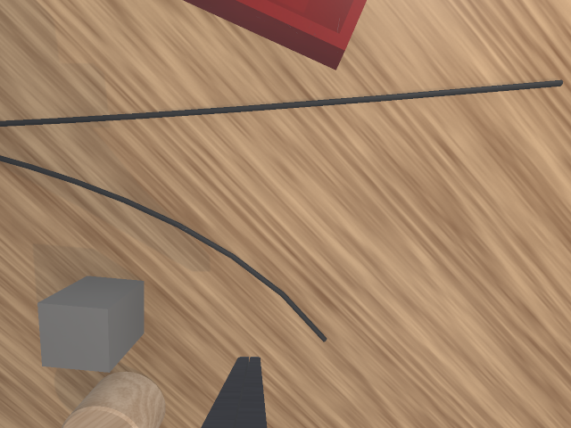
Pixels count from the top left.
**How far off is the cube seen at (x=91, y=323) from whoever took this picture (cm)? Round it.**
It's roughly 14 cm from the lens.

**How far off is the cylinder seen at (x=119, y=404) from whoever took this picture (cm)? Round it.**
It's roughly 16 cm from the lens.

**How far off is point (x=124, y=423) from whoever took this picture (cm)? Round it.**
It's roughly 16 cm from the lens.

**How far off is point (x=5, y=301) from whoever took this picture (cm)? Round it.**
It's roughly 18 cm from the lens.

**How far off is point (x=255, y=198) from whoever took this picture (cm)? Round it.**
It's roughly 17 cm from the lens.

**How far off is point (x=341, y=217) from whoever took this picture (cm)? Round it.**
It's roughly 17 cm from the lens.

